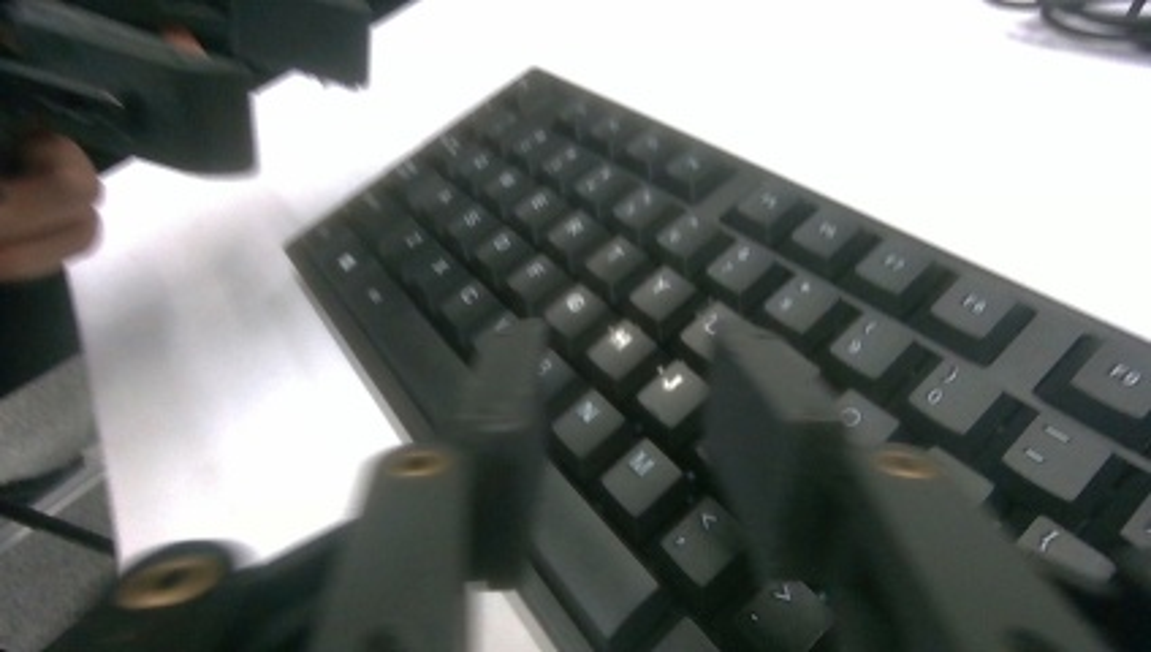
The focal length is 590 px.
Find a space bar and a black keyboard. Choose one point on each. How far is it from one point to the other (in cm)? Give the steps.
Space bar: pixel (606, 588), depth ~ 11.7 cm
Black keyboard: pixel (565, 213), depth ~ 18.6 cm
Difference in the image plane ~ 8.8 cm
Depth difference = 18.6 - 11.7 = 6.9 cm
Straight-line distance = sqrt(difference in the image plane**2 + depth difference**2) = sqrt(8.8**2 + 6.9**2) = 11.2 cm
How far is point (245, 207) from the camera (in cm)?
27.4
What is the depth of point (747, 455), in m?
0.08
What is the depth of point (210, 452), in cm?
19.1
